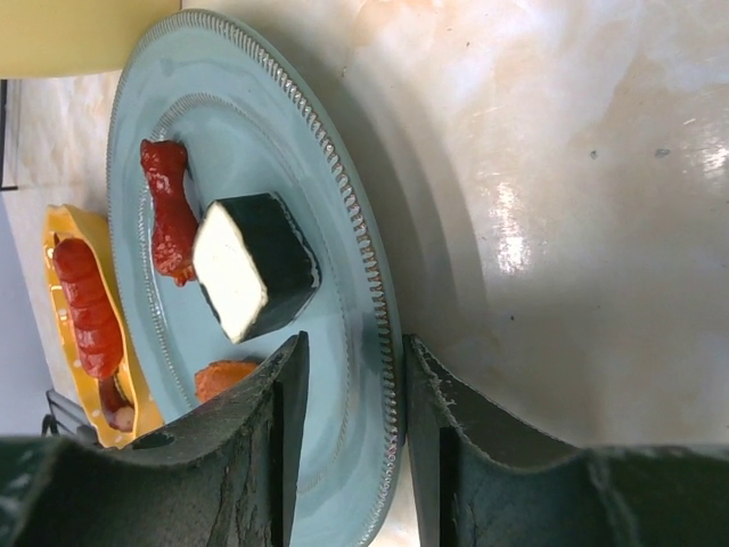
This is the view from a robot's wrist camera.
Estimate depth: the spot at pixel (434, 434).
around 8.5 cm
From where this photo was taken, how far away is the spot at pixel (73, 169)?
around 38.0 cm
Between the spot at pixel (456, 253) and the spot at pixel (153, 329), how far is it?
around 21.3 cm
